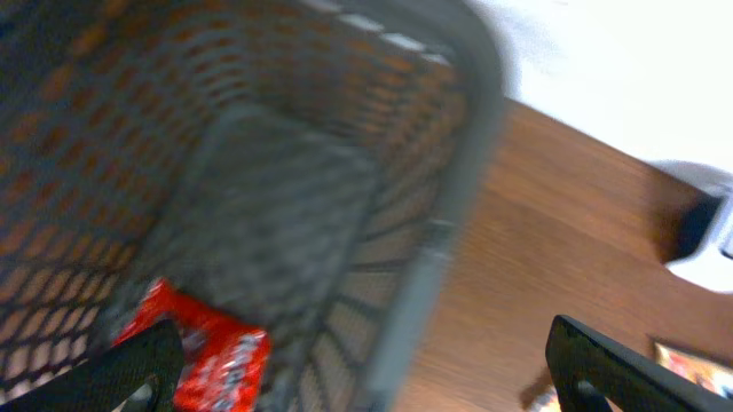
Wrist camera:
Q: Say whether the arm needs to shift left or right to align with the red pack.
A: left
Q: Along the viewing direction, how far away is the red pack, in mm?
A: 391
